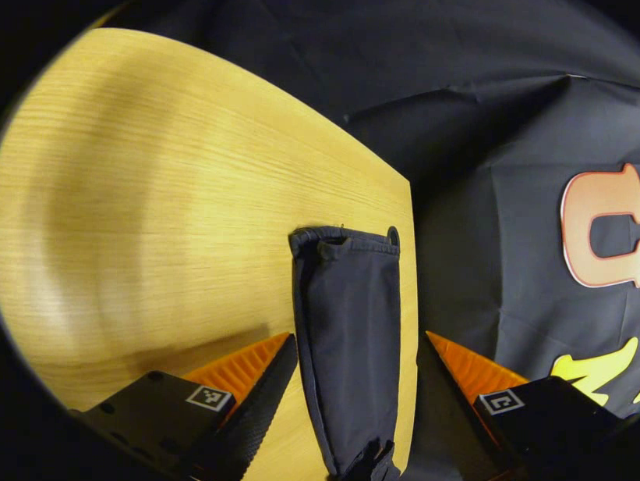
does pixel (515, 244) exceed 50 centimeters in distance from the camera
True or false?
False
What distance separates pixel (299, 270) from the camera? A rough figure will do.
19 centimeters
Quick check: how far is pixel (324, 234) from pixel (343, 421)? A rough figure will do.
22 centimeters
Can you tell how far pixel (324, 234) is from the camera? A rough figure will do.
21 centimeters
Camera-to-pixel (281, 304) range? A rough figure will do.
17 centimeters
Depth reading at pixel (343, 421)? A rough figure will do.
19 centimeters
